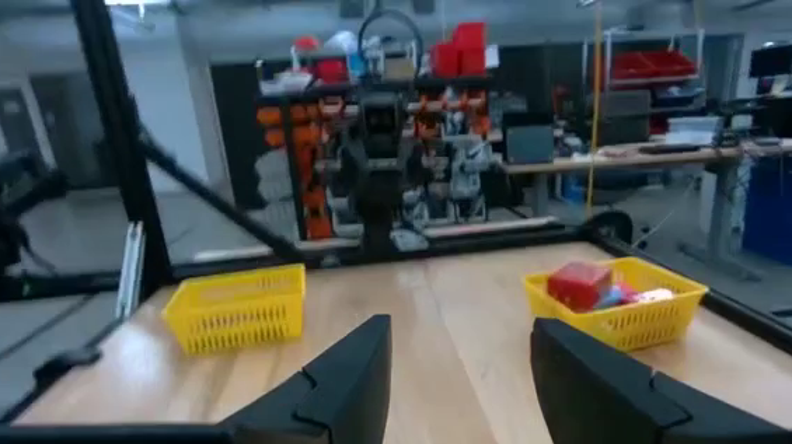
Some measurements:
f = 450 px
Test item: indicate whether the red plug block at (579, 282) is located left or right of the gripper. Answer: For the red plug block at (579, 282), it's right.
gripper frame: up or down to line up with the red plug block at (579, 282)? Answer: Move the gripper down.
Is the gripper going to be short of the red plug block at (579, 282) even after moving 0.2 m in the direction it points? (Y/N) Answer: Y
